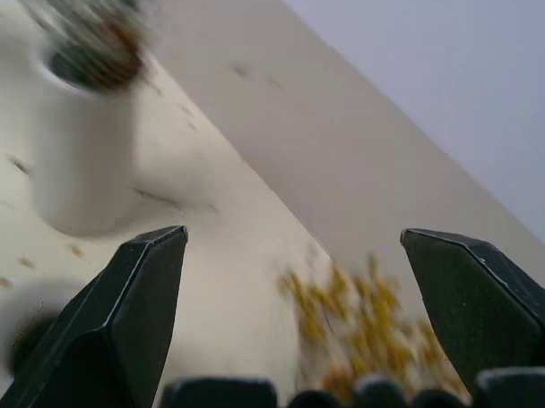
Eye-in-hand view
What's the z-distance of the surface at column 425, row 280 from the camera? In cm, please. 9.4
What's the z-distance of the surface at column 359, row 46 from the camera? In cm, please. 50.0
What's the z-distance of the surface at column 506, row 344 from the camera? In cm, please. 6.4
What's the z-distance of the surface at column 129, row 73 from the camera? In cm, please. 22.8
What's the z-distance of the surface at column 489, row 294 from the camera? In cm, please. 6.9
